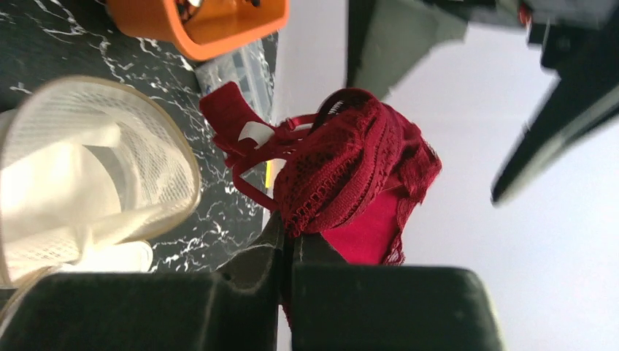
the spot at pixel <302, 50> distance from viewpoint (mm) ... 860
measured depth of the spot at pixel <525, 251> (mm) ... 697
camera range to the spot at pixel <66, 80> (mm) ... 206
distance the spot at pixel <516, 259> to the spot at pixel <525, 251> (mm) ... 28
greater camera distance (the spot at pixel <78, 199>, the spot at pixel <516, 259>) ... spot at pixel <516, 259>
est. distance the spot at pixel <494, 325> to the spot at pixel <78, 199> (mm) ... 362
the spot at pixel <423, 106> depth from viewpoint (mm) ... 748
